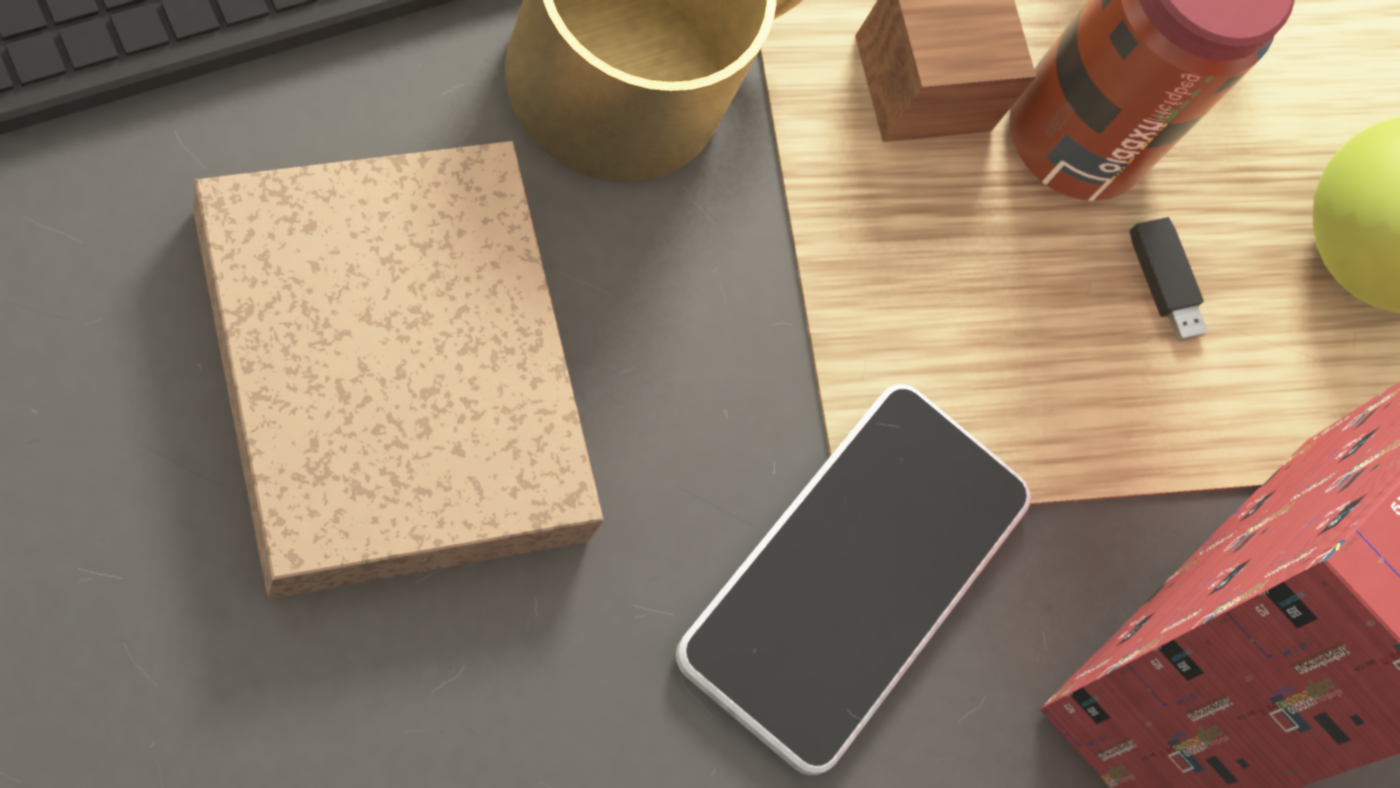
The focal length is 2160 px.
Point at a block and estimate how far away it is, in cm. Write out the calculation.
Pixel: (943, 65)
Edge pixels: (864, 72), (1030, 56)
Size in the image = sqrt((1030 - 864)**2 + (72 - 56)**2) = 167 px
Real size ~ 6.7 cm
Depth = focal length * real size / size in the image = 2160 * 6.7 / 167 = 86.7 cm
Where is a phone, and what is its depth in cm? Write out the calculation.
Pixel: (853, 580)
Edge pixels: (781, 518), (928, 638)
Size in the image = sqrt((928 - 781)**2 + (638 - 518)**2) = 190 px
Real size ~ 6.8 cm
Depth = focal length * real size / size in the image = 2160 * 6.8 / 190 = 77.3 cm
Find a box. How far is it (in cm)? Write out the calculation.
Pixel: (392, 366)
Edge pixels: (358, 160), (437, 568)
Size in the image = sqrt((437 - 358)**2 + (568 - 160)**2) = 416 px
Real size ~ 14.9 cm
Depth = focal length * real size / size in the image = 2160 * 14.9 / 416 = 77.4 cm
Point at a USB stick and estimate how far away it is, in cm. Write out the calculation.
Pixel: (1169, 276)
Edge pixels: (1147, 221), (1193, 337)
Size in the image = sqrt((1193 - 1147)**2 + (337 - 221)**2) = 125 px
Real size ~ 5.0 cm
Depth = focal length * real size / size in the image = 2160 * 5.0 / 125 = 86.4 cm
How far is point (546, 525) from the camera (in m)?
0.743
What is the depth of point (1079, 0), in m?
0.902
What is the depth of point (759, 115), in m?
0.850
